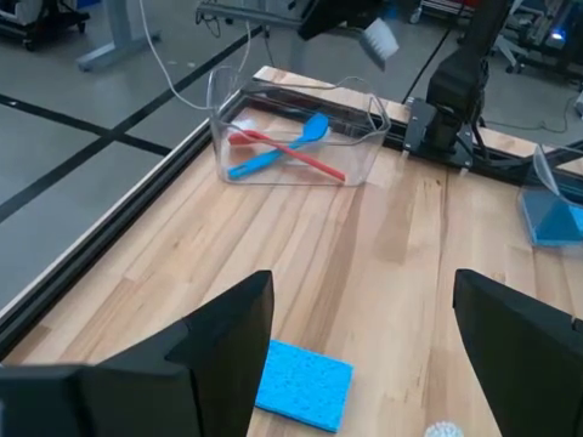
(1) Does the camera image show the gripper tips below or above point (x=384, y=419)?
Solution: above
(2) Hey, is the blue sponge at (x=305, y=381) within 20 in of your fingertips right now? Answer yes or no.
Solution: yes
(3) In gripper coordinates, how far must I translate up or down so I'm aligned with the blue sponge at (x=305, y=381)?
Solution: down 8.3 in
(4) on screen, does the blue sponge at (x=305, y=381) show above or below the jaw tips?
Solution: below
